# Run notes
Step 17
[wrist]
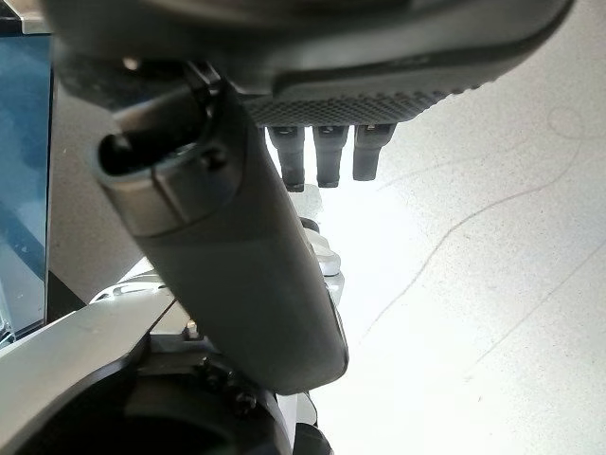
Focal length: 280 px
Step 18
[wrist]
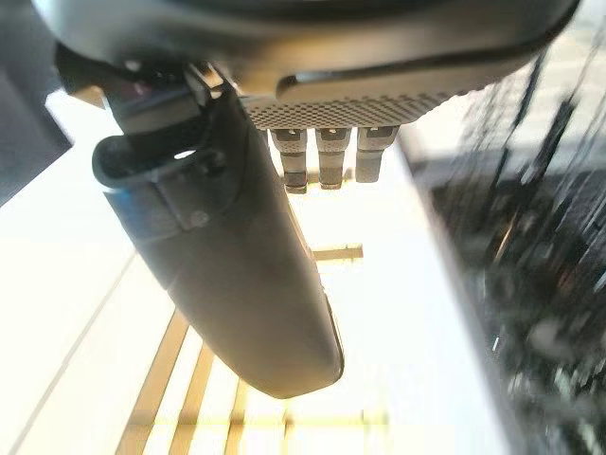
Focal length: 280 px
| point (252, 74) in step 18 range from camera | 2 inches |
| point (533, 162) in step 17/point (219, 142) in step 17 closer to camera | point (219, 142) in step 17 |
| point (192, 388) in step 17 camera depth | 4 inches |
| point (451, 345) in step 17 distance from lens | 28 inches |
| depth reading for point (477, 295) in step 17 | 27 inches |
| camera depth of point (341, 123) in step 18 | 4 inches |
